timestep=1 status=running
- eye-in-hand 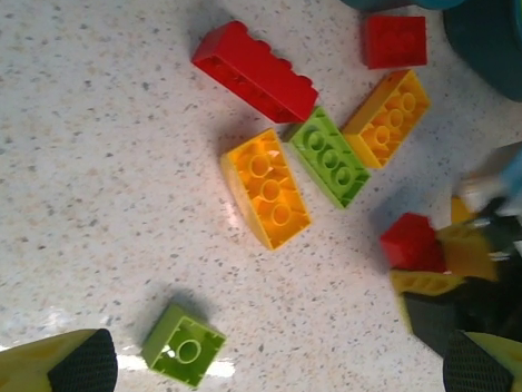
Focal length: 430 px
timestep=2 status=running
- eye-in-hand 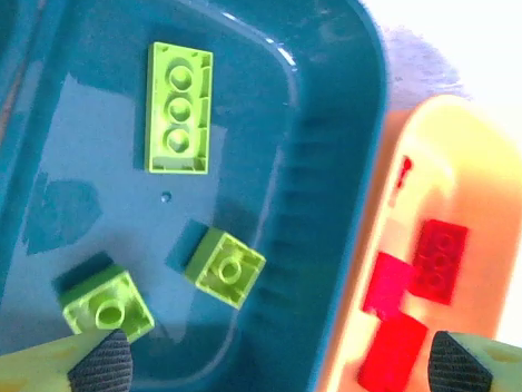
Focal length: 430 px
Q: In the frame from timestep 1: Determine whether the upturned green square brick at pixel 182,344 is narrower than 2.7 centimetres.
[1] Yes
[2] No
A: [2]
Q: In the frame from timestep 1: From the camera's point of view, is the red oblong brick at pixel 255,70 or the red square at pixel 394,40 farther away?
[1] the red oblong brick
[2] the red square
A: [2]
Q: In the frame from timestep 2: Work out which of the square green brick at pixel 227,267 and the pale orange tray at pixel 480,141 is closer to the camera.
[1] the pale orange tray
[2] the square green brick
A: [2]
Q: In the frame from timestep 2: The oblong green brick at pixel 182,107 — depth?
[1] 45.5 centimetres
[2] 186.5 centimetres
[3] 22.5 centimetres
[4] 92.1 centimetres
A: [3]
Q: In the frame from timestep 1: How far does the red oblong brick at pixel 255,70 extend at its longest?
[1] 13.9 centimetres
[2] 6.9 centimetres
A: [2]
